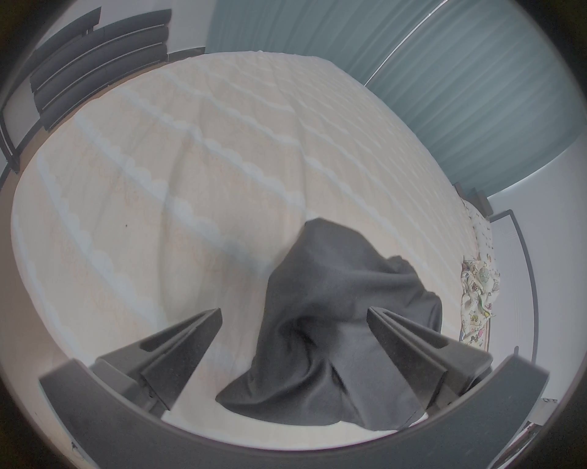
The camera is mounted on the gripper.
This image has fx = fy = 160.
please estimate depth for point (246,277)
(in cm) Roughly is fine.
Approximately 12 centimeters.
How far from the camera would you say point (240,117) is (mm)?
Approximately 180 millimeters.
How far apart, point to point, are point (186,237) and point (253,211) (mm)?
Approximately 63 millimeters.
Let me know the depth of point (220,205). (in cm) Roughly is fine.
Approximately 13 centimeters.
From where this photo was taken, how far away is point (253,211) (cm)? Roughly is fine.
Approximately 14 centimeters.
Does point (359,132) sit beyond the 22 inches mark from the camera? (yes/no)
No.
